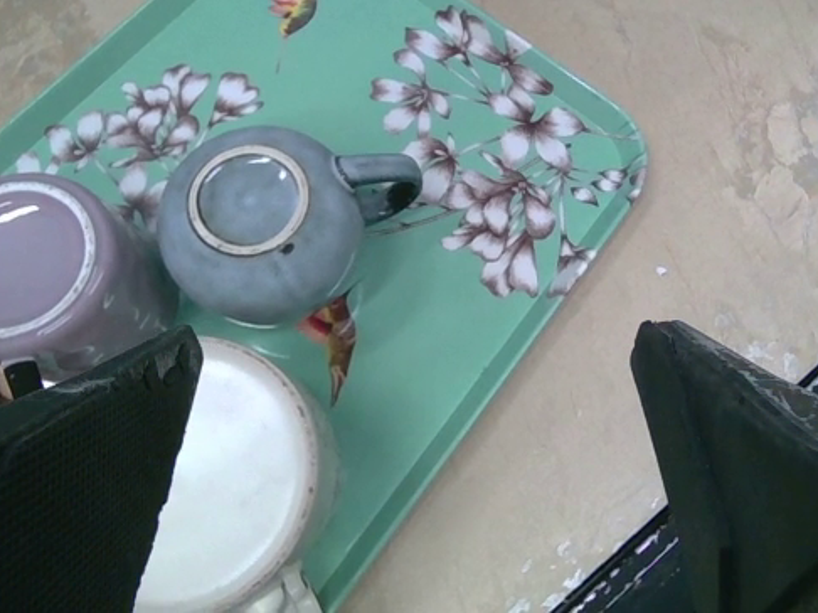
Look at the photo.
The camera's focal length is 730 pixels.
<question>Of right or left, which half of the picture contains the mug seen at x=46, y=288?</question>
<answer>left</answer>
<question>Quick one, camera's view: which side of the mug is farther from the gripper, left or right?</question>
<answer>left</answer>
